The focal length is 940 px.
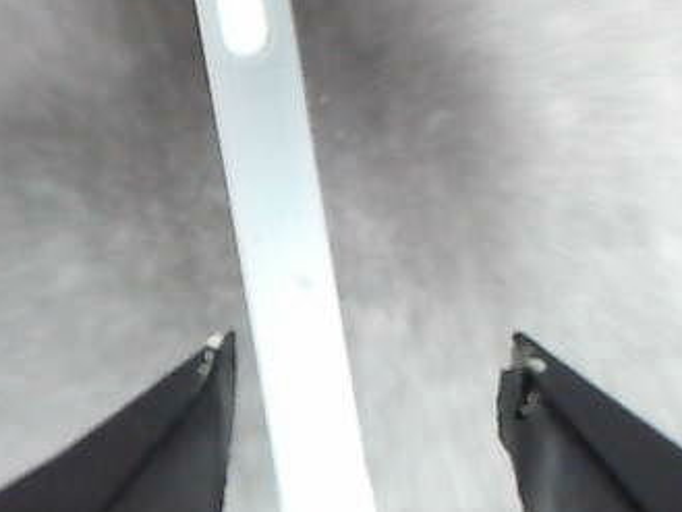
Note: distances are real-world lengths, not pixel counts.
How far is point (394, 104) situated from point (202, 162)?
46 mm

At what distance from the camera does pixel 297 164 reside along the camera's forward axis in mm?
193

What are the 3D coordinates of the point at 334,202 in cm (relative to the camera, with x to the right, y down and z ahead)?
(-0.1, -1.2, 21.3)

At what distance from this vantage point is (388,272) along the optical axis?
0.214 meters

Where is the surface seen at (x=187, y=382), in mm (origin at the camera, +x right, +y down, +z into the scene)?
(-19, 15, 116)

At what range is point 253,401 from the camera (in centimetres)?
21.0

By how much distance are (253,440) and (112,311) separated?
0.041 meters

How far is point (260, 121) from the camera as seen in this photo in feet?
0.629

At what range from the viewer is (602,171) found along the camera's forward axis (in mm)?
221

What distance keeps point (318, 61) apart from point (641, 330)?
0.323 feet

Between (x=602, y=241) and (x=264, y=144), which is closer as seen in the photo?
(x=264, y=144)

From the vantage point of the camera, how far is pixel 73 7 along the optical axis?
0.207m

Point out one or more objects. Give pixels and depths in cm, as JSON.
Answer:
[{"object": "grey handle", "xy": [276, 218], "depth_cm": 19.3}]

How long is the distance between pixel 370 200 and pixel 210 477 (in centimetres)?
10.6

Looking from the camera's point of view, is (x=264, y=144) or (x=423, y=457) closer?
(x=264, y=144)

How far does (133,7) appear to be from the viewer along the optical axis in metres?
0.208

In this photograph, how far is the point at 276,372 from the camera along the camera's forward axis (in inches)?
7.76
